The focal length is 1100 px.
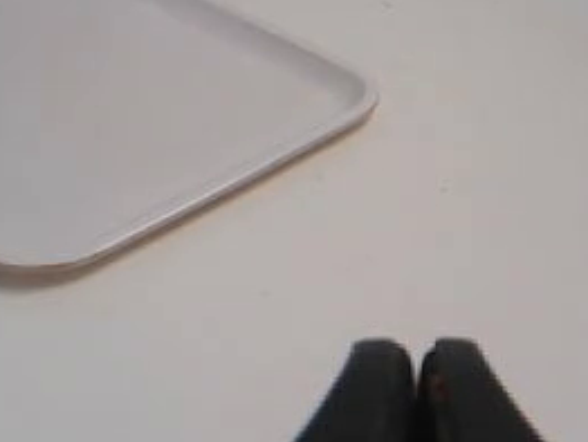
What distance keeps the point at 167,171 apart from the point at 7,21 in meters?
0.176

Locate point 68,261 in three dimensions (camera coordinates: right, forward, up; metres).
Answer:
(-0.083, 0.423, -0.015)

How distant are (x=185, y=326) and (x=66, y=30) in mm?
247

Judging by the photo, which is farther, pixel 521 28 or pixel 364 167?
pixel 521 28

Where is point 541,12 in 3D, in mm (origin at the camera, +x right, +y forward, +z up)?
(137, 597, 115)

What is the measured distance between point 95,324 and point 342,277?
91 mm

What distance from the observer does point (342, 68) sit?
0.534 m

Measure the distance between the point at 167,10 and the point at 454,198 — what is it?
227 millimetres

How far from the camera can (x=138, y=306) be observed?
1.343 ft

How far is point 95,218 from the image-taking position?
45.3 cm

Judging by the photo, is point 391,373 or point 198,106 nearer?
point 391,373

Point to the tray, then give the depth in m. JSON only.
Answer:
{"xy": [52, 97], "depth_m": 0.531}

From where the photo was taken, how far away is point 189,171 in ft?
1.564

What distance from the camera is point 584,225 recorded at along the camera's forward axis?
17.24 inches

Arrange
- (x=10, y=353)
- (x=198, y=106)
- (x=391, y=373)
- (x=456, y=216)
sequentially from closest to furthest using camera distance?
(x=391, y=373) → (x=10, y=353) → (x=456, y=216) → (x=198, y=106)

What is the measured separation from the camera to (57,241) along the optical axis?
44.1cm

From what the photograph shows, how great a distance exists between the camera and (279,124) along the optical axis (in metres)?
0.506

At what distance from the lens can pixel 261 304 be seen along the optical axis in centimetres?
40.7
